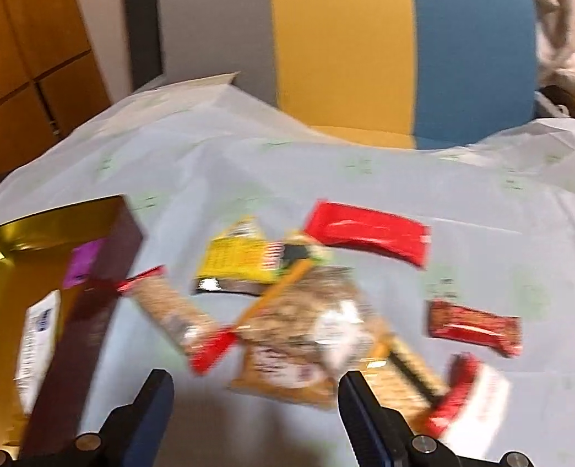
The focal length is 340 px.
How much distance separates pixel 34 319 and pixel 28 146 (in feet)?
3.414

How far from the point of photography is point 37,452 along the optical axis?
0.442 ft

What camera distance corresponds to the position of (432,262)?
0.284m

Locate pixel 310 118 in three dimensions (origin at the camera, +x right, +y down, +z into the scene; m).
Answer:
(0.069, -0.330, 0.927)

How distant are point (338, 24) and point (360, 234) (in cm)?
73.7

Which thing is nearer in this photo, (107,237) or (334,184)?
(107,237)

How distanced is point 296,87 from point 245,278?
780 millimetres

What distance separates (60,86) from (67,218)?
112.1 cm

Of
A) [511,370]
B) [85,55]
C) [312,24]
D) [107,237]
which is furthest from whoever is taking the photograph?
[85,55]

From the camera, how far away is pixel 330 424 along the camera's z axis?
18.5 centimetres

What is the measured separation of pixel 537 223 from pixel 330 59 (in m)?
0.699

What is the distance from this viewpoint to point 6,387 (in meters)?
0.205

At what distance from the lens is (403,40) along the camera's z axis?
0.745 meters

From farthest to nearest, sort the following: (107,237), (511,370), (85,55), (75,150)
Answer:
(85,55) > (75,150) > (107,237) > (511,370)

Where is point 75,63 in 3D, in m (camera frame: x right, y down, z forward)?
(-0.851, -0.763, 1.093)

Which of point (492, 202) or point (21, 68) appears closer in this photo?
point (492, 202)

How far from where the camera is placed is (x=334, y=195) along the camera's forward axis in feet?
1.181

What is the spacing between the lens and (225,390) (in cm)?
20.6

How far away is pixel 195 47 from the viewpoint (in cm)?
88.8

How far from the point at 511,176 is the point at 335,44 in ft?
2.010

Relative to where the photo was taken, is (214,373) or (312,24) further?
(312,24)

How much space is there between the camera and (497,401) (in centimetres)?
16.4

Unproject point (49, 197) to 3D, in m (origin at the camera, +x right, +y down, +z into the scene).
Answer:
(-0.375, -0.073, 0.442)
